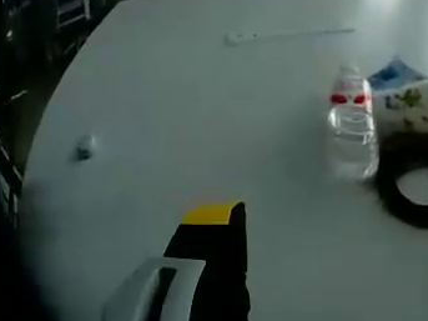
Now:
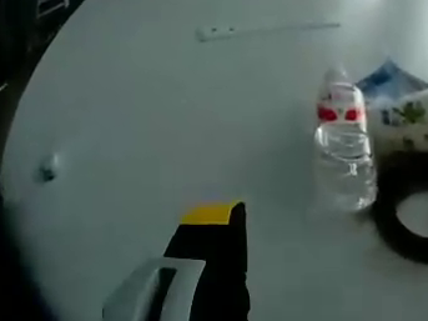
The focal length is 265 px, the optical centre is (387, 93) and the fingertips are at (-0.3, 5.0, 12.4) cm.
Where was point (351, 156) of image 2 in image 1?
[358, 130]
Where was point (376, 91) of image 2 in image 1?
[383, 85]
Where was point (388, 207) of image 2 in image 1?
[390, 181]
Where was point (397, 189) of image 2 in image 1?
[398, 166]
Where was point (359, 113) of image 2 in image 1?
[367, 98]
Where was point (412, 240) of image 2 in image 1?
[411, 207]
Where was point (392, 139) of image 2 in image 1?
[393, 121]
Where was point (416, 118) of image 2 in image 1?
[413, 102]
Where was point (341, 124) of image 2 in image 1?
[350, 106]
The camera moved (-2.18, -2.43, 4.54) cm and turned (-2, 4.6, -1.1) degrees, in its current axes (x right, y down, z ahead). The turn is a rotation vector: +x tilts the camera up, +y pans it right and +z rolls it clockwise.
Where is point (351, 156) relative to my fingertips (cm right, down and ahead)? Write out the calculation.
Match in image 1: (358, 130)
Lens distortion: small
With the camera's turn undone = (358, 130) rotated by (2, -4.6, 1.1) degrees = (336, 120)
Shift in y = 120 − 156 = -36 px
Pixels from centre = 120 − 93 = 27 px
Depth = (focal length × move down − pixels from centre × move ahead) ÷ shift = (265 × (-2.43) − 27 × 4.54) ÷ (-36) = (-643.95 − 122.58) ÷ (-36) = -766.53 ÷ (-36) = 21.3 cm
Right of the camera ≈ -3.0 cm
Down from the camera ≈ 5.2 cm
From the fingertips = (right, down, depth) − fingertips = (-3.0, 5.2, 21.3) − (-0.3, 5.0, 12.4) = (-2.7, 0.2, 8.9) cm
Would closing now pinch that exact spot? no
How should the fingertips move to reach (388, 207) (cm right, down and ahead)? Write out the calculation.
Match in image 1: (390, 181)
Lens distortion: too large to triangulate
Depth by eye ≈ 22.5 cm
Right of the camera ≈ 0.1 cm
Down from the camera ≈ 10.4 cm
From the fingertips = (right, down, depth) − fingertips = (0.1, 10.4, 22.5) − (-0.3, 5.0, 12.4) = (0.4, 5.4, 10.1) cm
Would closing now pinch that exact spot? no
